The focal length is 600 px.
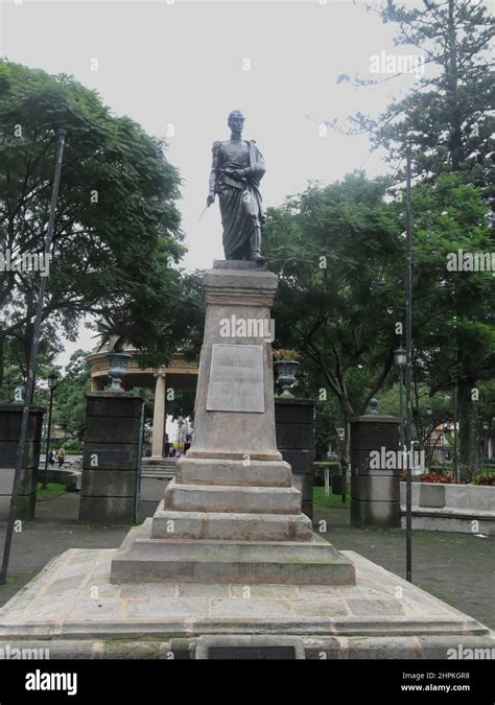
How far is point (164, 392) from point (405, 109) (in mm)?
19591

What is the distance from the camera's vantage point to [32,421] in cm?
1460

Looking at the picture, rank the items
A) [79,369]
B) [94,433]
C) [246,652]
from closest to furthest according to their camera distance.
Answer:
[246,652]
[94,433]
[79,369]

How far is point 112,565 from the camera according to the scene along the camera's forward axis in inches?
228

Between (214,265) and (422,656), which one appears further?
(214,265)

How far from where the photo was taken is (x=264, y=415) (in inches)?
285

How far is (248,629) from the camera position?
16.1 feet

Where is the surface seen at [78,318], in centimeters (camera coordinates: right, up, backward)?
(-591, 121, -2098)

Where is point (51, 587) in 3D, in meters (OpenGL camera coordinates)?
(-1.97, -2.36, -6.02)

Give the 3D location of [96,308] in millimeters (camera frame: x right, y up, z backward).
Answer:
(-4613, 1341, -18297)

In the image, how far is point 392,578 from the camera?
692 cm

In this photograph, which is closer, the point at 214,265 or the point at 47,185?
the point at 214,265

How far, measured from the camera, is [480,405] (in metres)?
37.5

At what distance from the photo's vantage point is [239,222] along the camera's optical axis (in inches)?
318

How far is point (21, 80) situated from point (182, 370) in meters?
20.7

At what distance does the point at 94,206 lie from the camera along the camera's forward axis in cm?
1572

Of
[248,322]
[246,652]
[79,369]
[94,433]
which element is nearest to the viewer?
[246,652]

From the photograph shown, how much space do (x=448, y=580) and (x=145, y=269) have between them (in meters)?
11.6

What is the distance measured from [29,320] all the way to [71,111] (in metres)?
6.52

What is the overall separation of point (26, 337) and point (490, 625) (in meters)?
15.8

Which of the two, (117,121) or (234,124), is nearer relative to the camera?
(234,124)

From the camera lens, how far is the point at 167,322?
18.8 m

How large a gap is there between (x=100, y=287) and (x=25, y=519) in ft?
20.1
